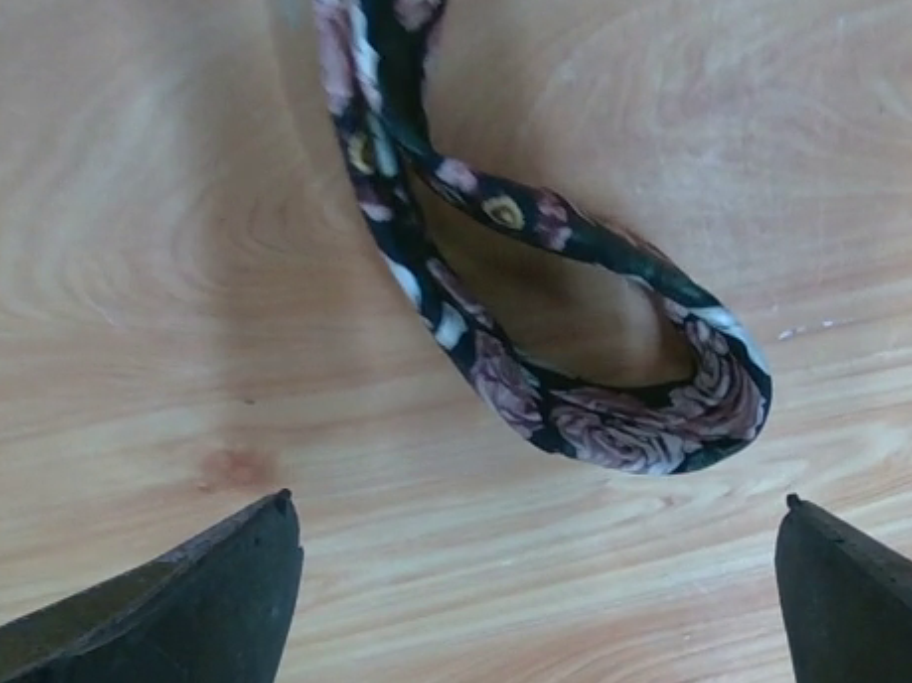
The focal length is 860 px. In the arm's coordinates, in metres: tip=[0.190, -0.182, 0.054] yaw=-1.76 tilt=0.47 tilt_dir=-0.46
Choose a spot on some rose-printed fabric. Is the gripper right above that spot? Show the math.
Rose-printed fabric: pixel (650, 429)
Where the gripper would land: (510, 405)
Offset right in the image: about 0.026 m
Offset up in the image: about 0.004 m
Image right, in the arm's axes = (cos(yaw), sin(yaw)) = (cos(-1.76), sin(-1.76)) = (-0.188, -0.982)
Image up, in the arm's axes = (-sin(yaw), cos(yaw)) = (0.982, -0.188)
Move = offset right * image right + offset up * image up = 0.026 * (-0.188, -0.982) + 0.004 * (0.982, -0.188) = (-0.001, -0.026) m
New position = tip + move = (0.190, -0.182) + (-0.001, -0.026) = (0.189, -0.208) m
Distance to move = sqrt((-0.001)^2 + (-0.026)^2) = 0.026 m
Lined up (within 0.02 m)? 0.026 >= 0.02, so no
